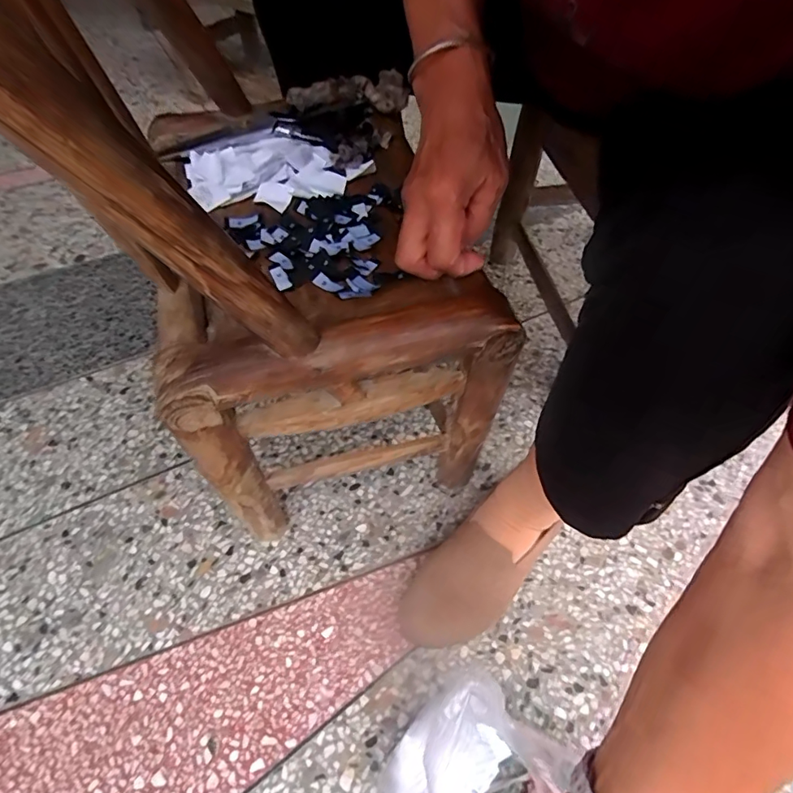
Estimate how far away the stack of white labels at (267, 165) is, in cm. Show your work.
Edges: (197, 203), (371, 159)
True size ≈ 17.1 cm
Size in the image = √((371 - 197)² + (203 - 159)²) = 179 px
Focal length ≈ 480 px
Depth = focal length × true size / size in the image = 480 × 17.1 / 179 = 45.9 cm
